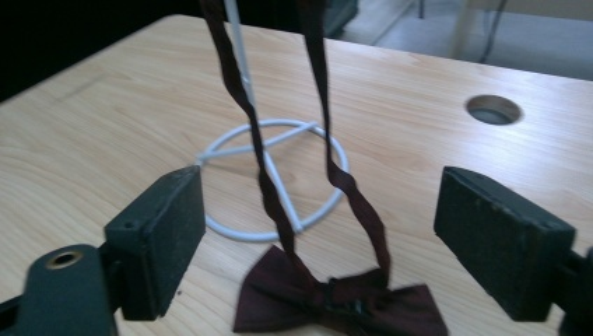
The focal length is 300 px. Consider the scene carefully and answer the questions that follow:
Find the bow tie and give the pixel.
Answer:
[336, 305]

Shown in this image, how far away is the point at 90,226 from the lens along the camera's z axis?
0.24 m

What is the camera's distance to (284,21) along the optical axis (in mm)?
1422

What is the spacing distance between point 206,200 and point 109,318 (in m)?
0.21

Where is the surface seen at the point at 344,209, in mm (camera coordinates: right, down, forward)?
(38, 31, 231)

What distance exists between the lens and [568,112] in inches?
10.98

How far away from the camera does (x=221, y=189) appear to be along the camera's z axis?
254 millimetres

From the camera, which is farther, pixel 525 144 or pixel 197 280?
pixel 525 144

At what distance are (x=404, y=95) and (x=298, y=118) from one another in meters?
0.12

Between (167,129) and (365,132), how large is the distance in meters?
0.20

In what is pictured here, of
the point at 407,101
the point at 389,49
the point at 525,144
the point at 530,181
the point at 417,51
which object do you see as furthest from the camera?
the point at 417,51

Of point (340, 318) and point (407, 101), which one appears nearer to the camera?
point (340, 318)

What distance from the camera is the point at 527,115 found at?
0.926 feet

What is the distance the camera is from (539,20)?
1.75 m

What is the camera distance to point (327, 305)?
16.5 cm

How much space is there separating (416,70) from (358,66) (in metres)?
0.07

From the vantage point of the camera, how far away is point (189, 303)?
0.19m

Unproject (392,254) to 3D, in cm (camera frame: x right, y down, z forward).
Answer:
(6.5, 5.7, 20.3)
